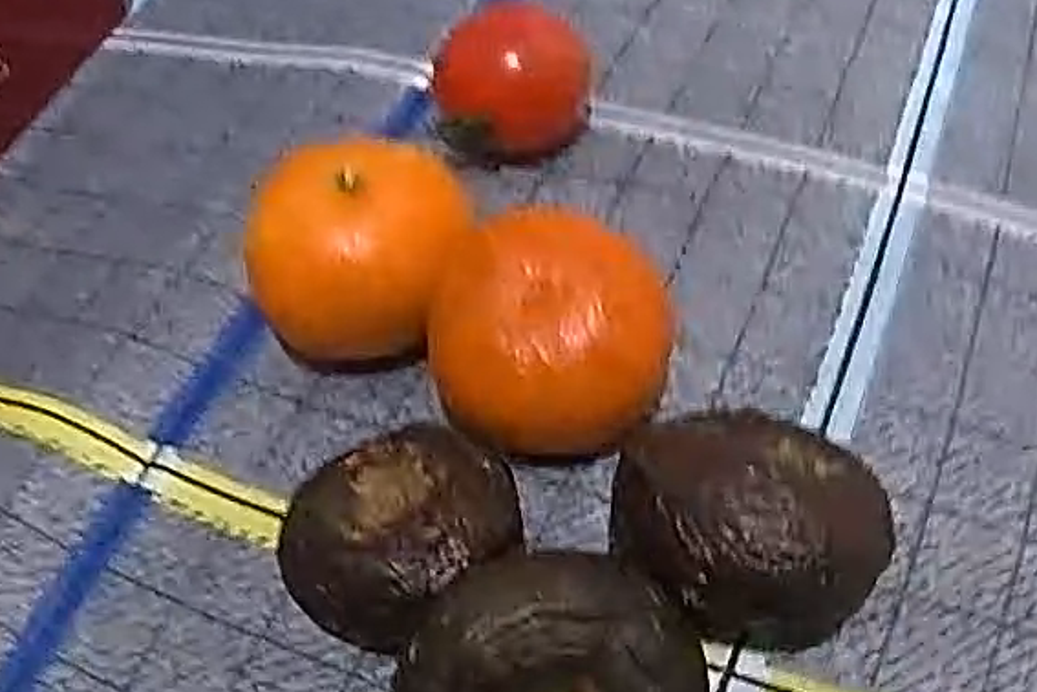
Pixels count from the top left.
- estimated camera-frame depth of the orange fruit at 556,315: 6 inches.
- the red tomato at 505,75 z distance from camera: 8 inches.
